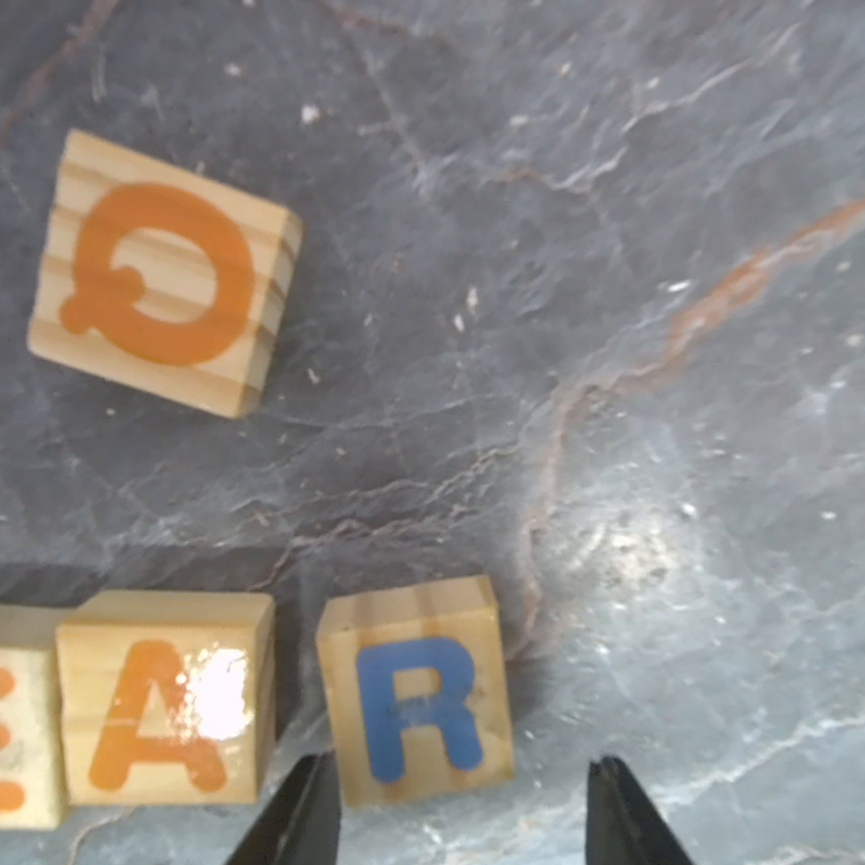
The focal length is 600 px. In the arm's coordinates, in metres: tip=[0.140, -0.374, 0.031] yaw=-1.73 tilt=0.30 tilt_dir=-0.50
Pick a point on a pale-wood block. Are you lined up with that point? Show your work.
Pale-wood block: pixel (165, 660)
Going straight down, the gripper lands at: (453, 772)
Offset right in the image ~ -0.045 m
Offset up in the image ~ 0.020 m
Image right, in the arm's axes = (cos(yaw), sin(yaw)) = (cos(-1.73), sin(-1.73)) = (-0.159, -0.987)
Image up, in the arm's axes = (-sin(yaw), cos(yaw)) = (0.987, -0.159)
Move = offset right * image right + offset up * image up = -0.045 * (-0.159, -0.987) + 0.020 * (0.987, -0.159) = (0.027, 0.041) m
Target = tip + move = (0.140, -0.374) + (0.027, 0.041) = (0.167, -0.333) m
Length of the move = sqrt(0.027**2 + 0.041**2) = 0.049 m
Lined up (within 0.02 m)? 0.049 >= 0.02, so no
